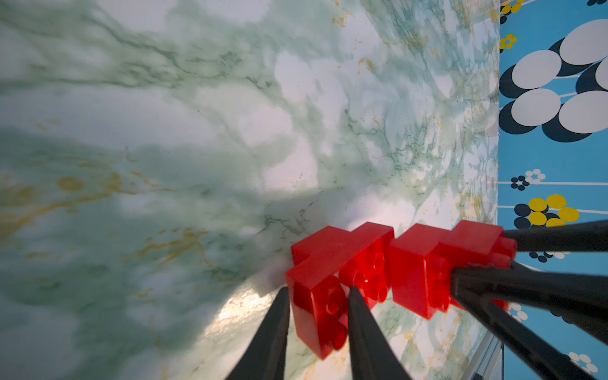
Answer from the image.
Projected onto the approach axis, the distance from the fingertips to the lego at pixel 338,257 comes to 1.3cm.
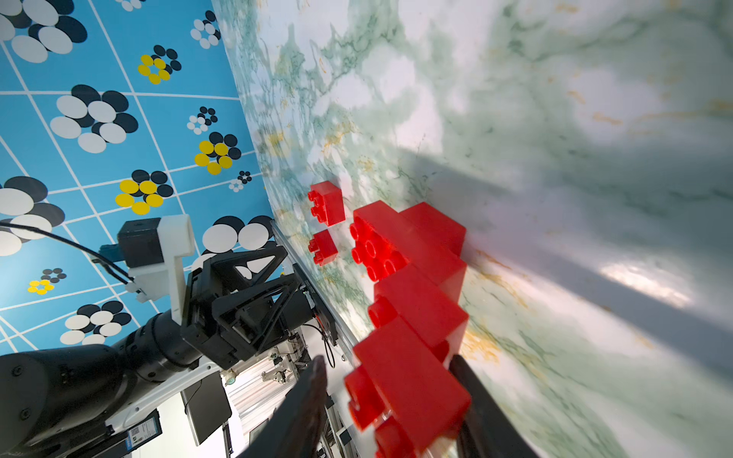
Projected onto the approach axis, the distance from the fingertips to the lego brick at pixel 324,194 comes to 15.4cm.
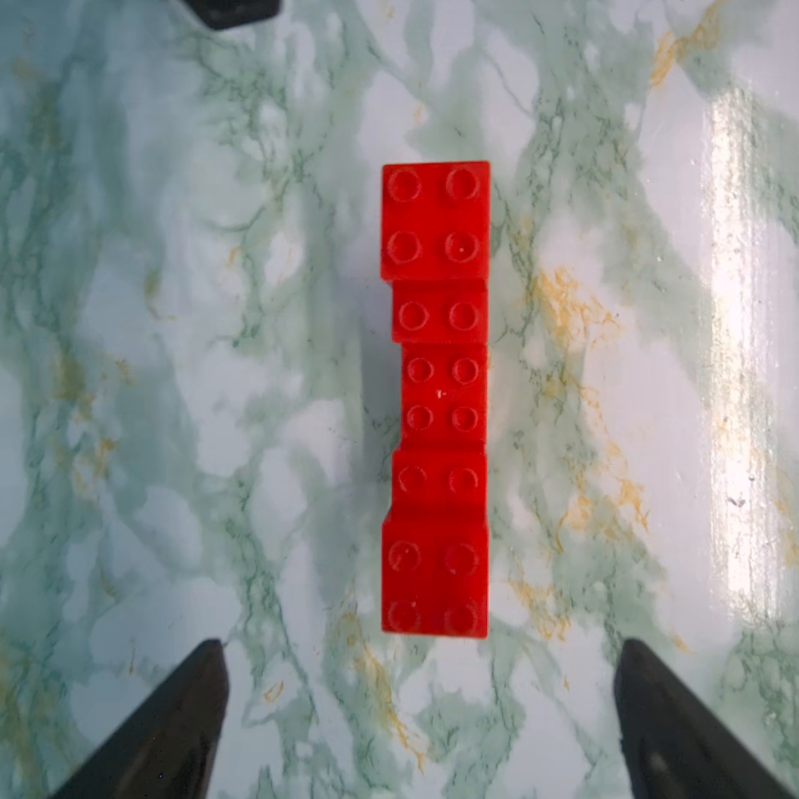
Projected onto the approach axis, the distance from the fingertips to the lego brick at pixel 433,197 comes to 8.6cm.
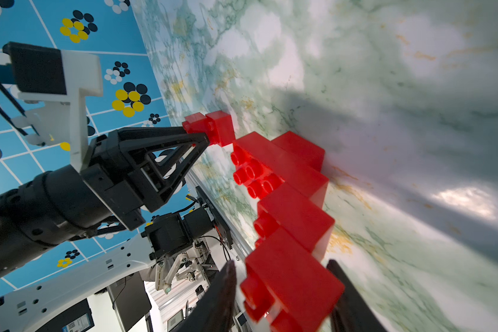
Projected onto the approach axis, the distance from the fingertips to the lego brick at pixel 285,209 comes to 0.8cm.
